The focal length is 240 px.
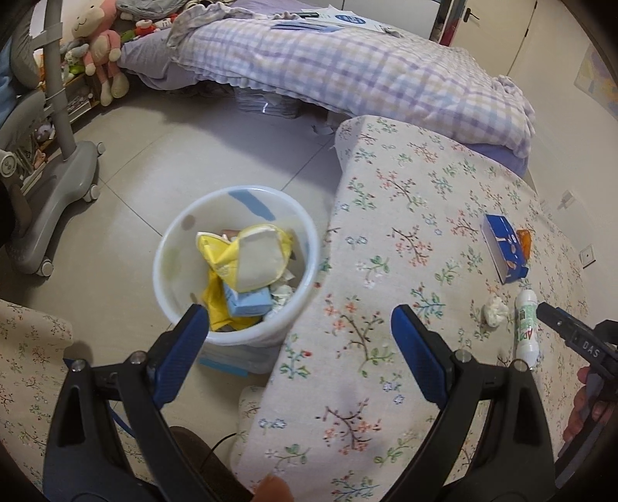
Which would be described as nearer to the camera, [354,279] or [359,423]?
[359,423]

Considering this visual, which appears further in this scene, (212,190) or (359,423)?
(212,190)

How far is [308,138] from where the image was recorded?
822 mm

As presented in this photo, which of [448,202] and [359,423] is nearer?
[359,423]

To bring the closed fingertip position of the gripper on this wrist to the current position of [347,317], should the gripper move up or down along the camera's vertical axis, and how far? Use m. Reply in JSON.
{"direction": "down", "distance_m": 0.033}

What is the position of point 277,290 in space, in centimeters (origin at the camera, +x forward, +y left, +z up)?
(30.1, 2.9, -5.9)

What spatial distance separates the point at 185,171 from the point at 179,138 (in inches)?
8.32

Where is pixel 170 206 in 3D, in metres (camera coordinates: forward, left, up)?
(0.614, 0.377, 0.109)

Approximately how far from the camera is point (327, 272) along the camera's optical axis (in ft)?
0.753

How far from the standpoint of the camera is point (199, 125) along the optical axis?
81.2cm

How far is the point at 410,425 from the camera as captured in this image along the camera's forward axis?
152mm

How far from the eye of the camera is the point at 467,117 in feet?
1.121

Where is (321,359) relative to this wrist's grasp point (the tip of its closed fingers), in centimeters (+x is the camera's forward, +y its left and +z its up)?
(5.6, -1.9, -6.4)

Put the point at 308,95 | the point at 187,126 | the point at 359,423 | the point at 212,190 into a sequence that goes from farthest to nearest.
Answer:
the point at 187,126 > the point at 212,190 > the point at 308,95 > the point at 359,423

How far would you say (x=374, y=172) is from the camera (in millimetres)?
311

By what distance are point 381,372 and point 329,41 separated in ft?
2.136

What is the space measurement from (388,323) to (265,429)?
0.146 metres

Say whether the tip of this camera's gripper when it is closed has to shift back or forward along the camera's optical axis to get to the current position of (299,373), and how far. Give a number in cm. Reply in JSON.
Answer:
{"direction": "forward", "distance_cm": 5.0}

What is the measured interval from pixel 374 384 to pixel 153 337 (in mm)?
490

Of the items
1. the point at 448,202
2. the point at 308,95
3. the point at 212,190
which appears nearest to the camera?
the point at 448,202

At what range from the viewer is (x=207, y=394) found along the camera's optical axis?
1.320 ft

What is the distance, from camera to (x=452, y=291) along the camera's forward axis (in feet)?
0.735

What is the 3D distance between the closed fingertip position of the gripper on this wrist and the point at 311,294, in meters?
0.090

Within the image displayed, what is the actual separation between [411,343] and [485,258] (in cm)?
26.7

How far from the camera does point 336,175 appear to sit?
29.15 inches

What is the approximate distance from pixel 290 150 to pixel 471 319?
735mm

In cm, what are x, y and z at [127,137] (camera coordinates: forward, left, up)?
(76.6, 76.0, 47.1)
